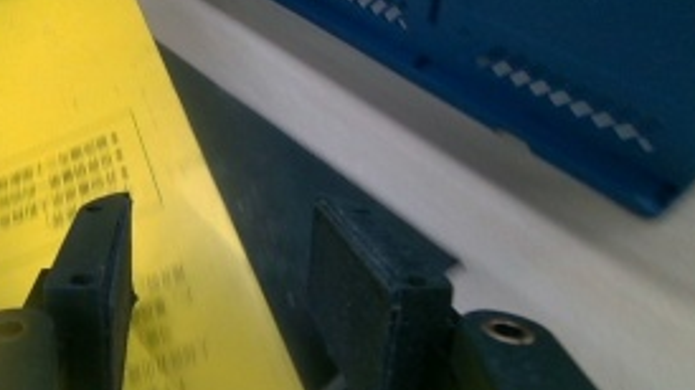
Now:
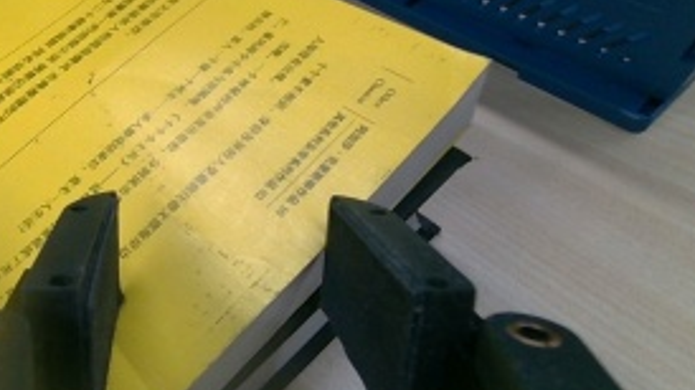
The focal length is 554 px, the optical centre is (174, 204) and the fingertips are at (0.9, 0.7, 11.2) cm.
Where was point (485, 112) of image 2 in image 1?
[493, 190]
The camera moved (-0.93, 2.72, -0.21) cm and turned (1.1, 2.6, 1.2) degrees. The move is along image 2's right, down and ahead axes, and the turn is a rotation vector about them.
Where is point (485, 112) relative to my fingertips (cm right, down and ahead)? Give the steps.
Match in image 1: (493, 190)
Lens distortion: small
With the camera's turn undone = (493, 190) rotated by (-1.1, -2.6, -1.2) degrees = (460, 195)
Disparity in y = 195 − 112 = 83 px
Pixels from centre = 195 − 204 = -9 px
Depth = (focal length × move down − pixels from centre × move ahead) ÷ disparity = (554 × 2.72 − (-9) × (-0.21)) ÷ 83 = (1506.88 − 1.89) ÷ 83 = 1504.99 ÷ 83 = 18.1 cm
Right of the camera = (x − centre x) × depth ÷ focal length = (485 − 174) × 18.1 ÷ 554 = 10.2 cm
Down from the camera = (y − centre y) × depth ÷ focal length = (112 − 204) × 18.1 ÷ 554 = -3.0 cm
Offset = (right, down, depth) − fingertips = (10.2, -3.0, 18.1) − (0.9, 0.7, 11.2) = (9.3, -3.7, 6.9) cm
Between the fingers? no
